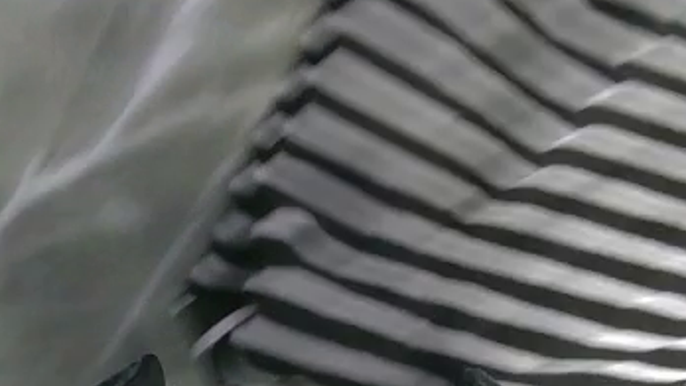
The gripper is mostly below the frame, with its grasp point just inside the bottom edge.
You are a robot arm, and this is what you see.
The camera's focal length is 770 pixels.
Relative to the gripper, is the striped cloth at x=625, y=93 on the left? Reply YES or NO.
NO
Please estimate how far the striped cloth at x=625, y=93 lies ahead of the gripper tips along its pointing axis.
The striped cloth at x=625, y=93 is 2.5 inches ahead.
